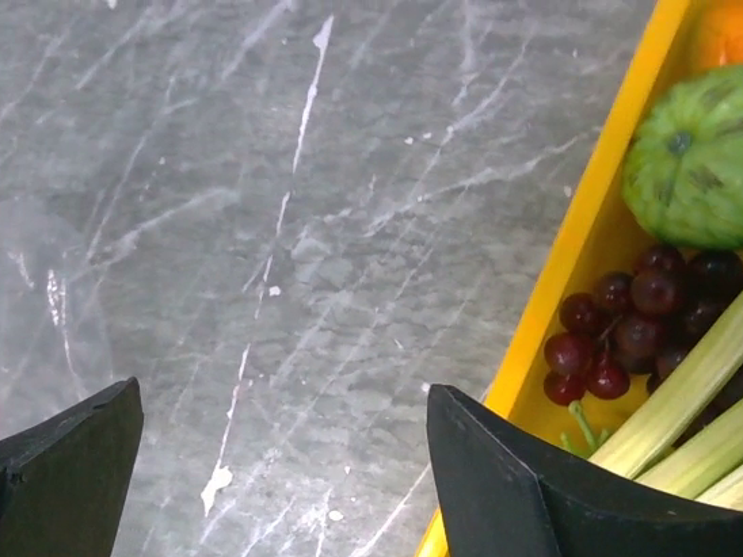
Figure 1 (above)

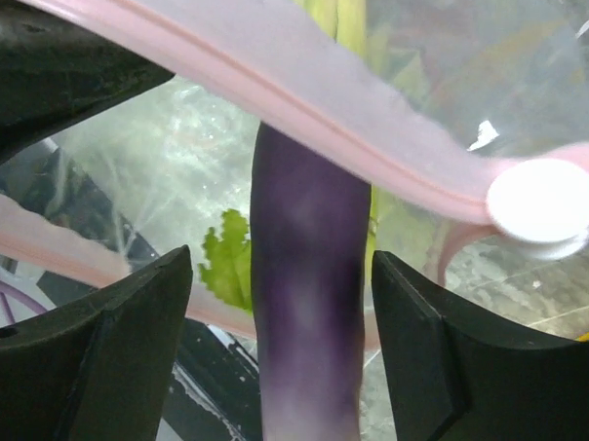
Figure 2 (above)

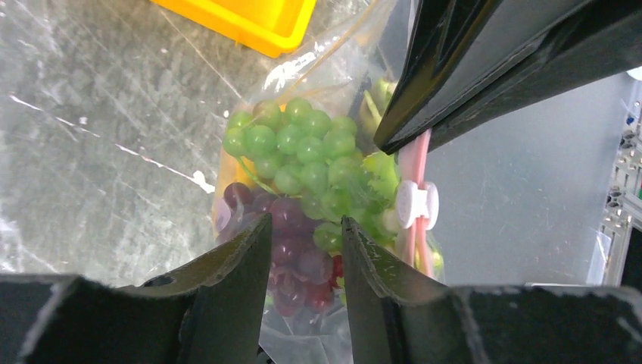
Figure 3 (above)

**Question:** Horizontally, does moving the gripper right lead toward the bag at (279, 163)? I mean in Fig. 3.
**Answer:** no

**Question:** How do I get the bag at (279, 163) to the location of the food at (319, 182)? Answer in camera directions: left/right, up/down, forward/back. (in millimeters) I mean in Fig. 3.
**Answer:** right by 21, down by 10, back by 16

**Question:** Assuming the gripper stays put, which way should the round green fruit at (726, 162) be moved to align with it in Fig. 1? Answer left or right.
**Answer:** left

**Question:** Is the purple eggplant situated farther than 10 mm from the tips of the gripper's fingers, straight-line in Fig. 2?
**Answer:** yes

